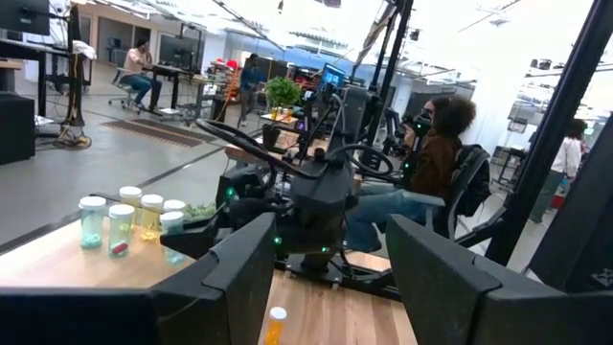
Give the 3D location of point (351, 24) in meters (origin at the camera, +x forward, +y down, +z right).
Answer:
(4.648, -2.266, 0.640)

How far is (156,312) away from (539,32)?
17.700 ft

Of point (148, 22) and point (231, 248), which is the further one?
point (148, 22)

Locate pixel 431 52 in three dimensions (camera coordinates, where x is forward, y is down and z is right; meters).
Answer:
(4.600, -1.831, 1.835)

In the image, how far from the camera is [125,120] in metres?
4.714

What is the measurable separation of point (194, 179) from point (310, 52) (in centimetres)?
289.1

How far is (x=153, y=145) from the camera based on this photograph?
3947mm

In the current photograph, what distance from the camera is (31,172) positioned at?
253.6 cm

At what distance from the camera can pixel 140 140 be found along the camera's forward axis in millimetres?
4033

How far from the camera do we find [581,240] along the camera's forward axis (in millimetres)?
2283

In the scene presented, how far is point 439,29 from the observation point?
175.18 inches

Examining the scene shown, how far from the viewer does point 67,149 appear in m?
3.207

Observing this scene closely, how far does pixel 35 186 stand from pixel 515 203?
3.064 meters

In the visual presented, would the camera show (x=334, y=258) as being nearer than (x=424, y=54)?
Yes

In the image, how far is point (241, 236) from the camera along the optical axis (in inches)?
3.22

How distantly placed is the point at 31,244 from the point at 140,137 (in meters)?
4.258

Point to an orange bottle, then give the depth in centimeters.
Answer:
(276,327), 46.8 centimeters

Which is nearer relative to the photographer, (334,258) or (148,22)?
(334,258)
